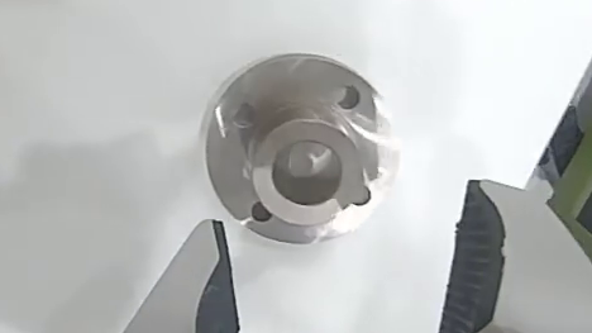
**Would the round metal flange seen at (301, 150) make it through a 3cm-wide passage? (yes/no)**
no

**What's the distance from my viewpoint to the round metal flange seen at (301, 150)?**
17.5cm

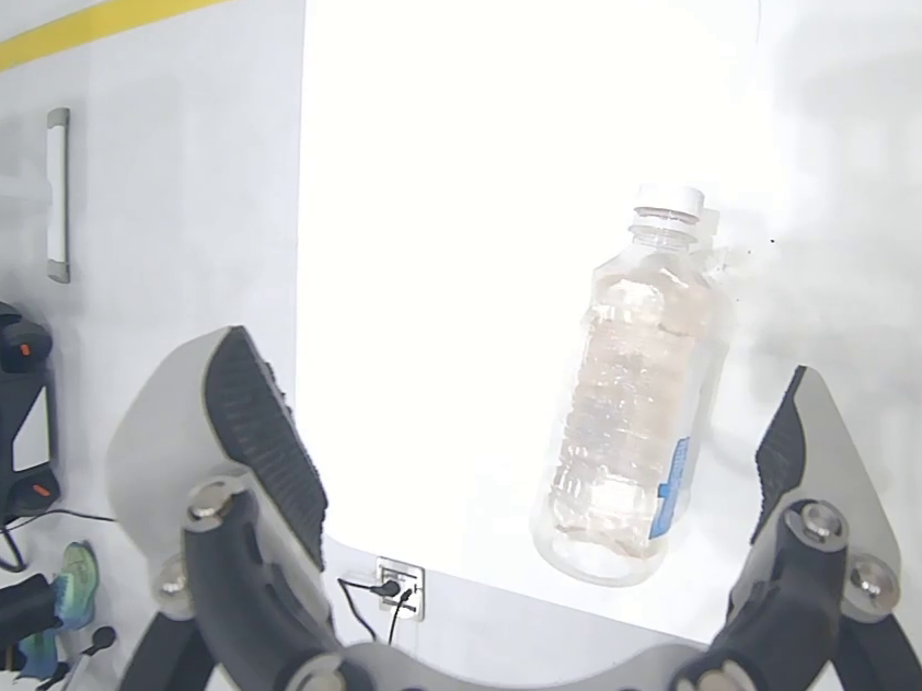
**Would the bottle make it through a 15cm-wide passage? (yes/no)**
yes

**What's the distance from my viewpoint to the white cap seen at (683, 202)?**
25.0cm

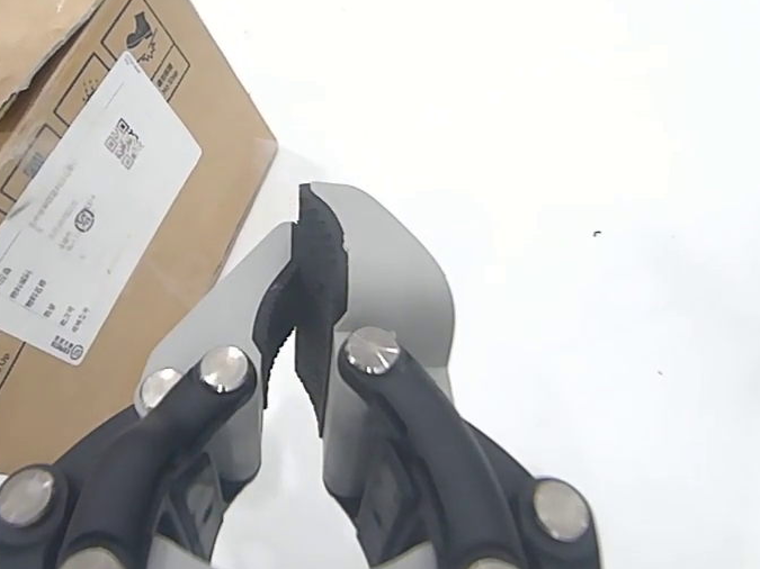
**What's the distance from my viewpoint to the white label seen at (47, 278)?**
22.5cm

